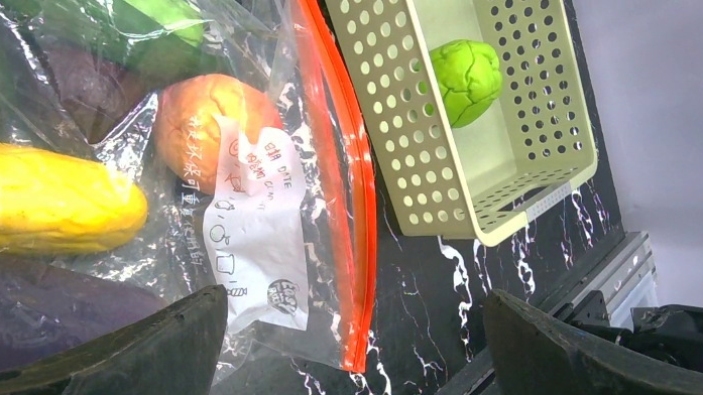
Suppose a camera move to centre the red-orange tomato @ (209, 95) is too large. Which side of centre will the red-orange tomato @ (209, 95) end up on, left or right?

right

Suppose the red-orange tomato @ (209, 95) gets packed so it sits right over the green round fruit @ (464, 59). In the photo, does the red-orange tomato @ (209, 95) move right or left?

right

